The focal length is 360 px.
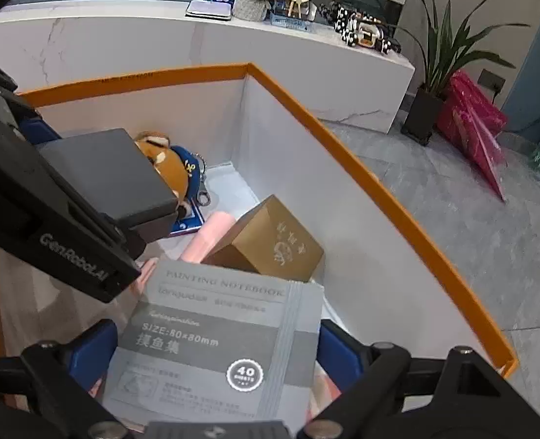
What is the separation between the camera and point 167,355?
12.1cm

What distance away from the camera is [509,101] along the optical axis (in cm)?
157.7

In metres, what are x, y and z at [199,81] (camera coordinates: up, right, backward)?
(0.113, -0.055, -0.281)

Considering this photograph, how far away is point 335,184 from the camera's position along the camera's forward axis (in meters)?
0.240

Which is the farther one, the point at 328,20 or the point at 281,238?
the point at 328,20

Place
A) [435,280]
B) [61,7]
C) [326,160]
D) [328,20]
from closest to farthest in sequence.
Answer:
1. [435,280]
2. [326,160]
3. [61,7]
4. [328,20]

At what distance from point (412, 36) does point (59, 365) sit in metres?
1.510

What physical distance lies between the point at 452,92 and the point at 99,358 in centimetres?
155.6

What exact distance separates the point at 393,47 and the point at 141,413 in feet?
4.667

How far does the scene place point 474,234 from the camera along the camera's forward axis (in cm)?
110.0

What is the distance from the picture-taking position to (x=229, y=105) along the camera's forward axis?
1.033 ft

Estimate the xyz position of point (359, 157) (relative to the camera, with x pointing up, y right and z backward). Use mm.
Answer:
(213, 310, -1227)

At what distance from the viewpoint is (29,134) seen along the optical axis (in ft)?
0.551

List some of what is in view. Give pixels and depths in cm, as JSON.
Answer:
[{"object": "dark grey box", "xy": [110, 175], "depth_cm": 18.4}, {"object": "grey notebook", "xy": [218, 340], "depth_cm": 12.7}]

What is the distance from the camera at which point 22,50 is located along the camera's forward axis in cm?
97.8

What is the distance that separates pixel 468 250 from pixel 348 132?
60.3 cm

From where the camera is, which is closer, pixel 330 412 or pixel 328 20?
pixel 330 412

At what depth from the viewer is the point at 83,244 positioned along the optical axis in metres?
0.099
